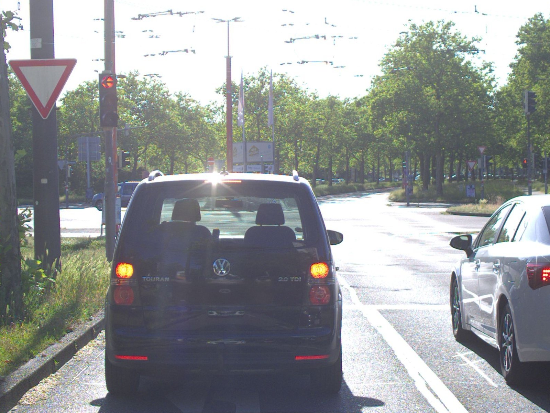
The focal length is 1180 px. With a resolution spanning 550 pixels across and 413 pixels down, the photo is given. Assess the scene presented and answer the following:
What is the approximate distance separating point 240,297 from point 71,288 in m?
6.16

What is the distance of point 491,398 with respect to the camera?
860 cm

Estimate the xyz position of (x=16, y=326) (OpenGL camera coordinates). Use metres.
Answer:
(-2.58, -1.19, -11.74)

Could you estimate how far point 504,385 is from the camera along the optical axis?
30.3 ft

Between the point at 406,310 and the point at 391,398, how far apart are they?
6148 mm

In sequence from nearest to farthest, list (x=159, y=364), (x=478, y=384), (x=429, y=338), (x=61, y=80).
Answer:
(x=159, y=364)
(x=478, y=384)
(x=429, y=338)
(x=61, y=80)

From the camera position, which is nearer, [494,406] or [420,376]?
[494,406]

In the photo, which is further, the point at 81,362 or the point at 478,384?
the point at 81,362

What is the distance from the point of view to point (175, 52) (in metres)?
33.0

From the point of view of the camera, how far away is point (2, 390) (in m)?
8.20

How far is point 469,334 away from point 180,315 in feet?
14.2

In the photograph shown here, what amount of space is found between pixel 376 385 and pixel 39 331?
136 inches

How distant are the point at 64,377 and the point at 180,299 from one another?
1.83 metres

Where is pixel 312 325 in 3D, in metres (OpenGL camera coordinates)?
(0.25, -0.80, -7.99)

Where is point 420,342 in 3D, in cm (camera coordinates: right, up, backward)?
(144, -133, -1169)

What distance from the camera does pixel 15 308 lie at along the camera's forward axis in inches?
466

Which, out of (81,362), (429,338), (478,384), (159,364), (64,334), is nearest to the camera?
(159,364)

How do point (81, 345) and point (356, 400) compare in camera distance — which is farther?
point (81, 345)

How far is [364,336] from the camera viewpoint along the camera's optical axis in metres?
12.1

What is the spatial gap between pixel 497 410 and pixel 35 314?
5613 mm

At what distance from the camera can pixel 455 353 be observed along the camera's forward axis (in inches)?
430

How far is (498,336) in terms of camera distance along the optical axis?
9.79m

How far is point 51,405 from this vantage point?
26.8 feet
